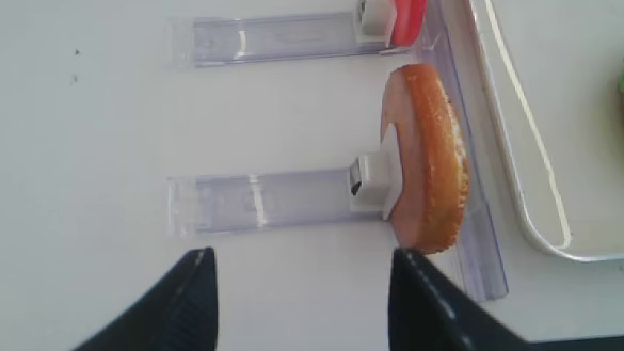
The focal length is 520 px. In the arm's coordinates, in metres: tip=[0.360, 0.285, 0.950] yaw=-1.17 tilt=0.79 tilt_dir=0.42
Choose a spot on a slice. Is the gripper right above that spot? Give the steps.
Slice: pixel (416, 102)
Where the gripper would land: (308, 330)
Error right in the image ≈ 0.048 m
Error up in the image ≈ 0.086 m
Image right, in the arm's axes = (cos(yaw), sin(yaw)) = (cos(-1.17), sin(-1.17)) = (0.390, -0.921)
Image up, in the arm's axes = (-sin(yaw), cos(yaw)) = (0.921, 0.390)
Move = error right * image right + error up * image up = 0.048 * (0.390, -0.921) + 0.086 * (0.921, 0.390) = (0.098, -0.011) m
Target = tip + move = (0.360, 0.285) + (0.098, -0.011) = (0.458, 0.274) m
Distance to move = sqrt(0.098^2 + (-0.011)^2) = 0.099 m
Lined up (within 0.02 m)? 0.099 >= 0.02, so no
